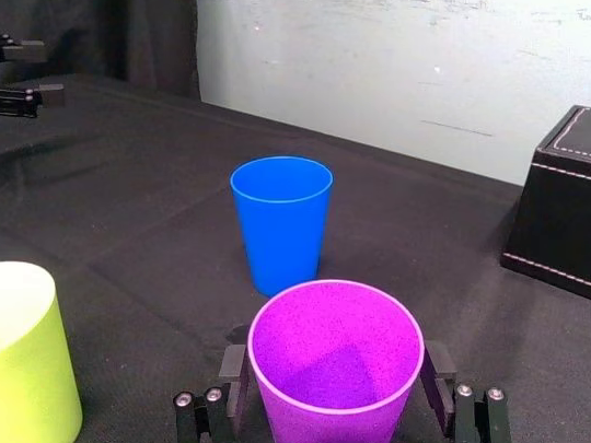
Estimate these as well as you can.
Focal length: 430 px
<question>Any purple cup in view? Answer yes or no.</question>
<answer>yes</answer>
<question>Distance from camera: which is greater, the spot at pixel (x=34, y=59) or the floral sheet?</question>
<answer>The camera can't see the floral sheet from here.</answer>
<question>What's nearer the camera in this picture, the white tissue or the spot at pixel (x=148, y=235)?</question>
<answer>No white tissue in view, so I can't say.</answer>
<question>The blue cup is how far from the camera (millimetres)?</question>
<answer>251 mm</answer>
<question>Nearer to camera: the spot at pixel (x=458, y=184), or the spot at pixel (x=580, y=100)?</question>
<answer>the spot at pixel (x=458, y=184)</answer>
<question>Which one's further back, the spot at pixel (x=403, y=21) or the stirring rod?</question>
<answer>No stirring rod in view, so I can't say.</answer>
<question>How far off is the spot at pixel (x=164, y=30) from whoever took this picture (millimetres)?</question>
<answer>876 mm</answer>
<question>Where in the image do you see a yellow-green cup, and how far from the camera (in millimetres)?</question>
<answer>(x=2, y=371), 155 mm</answer>
